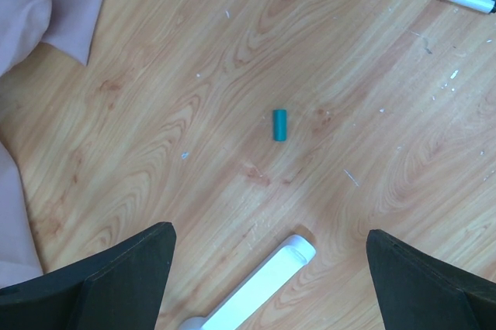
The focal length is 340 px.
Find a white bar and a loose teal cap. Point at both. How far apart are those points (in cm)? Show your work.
White bar: pixel (261, 290), depth ≈ 35.7 cm
Loose teal cap: pixel (280, 125), depth ≈ 32.6 cm
Offset across the image ≈ 17.2 cm
Depth offset = 35.7 - 32.6 = 3.1 cm
Distance = √(offset across the image² + depth offset²) = √(17.2² + 3.1²) = 17.5 cm
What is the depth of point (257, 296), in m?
0.359
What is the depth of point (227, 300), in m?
0.366
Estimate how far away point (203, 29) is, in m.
0.325
